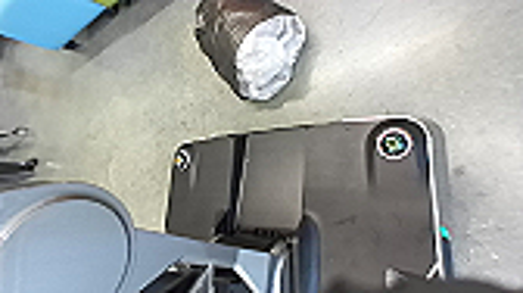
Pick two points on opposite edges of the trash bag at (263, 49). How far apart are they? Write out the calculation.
True size ≈ 30.5 cm
Edge pixels: (203, 49), (297, 49)
Apparent size = 297 - 203 = 94 px
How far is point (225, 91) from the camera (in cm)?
107.3
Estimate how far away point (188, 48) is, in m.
1.213
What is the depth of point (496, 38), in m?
0.653
